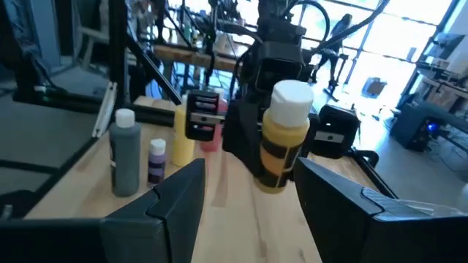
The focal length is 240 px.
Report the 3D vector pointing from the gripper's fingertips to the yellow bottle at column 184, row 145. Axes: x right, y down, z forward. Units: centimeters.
(-11.7, 1.6, 41.8)

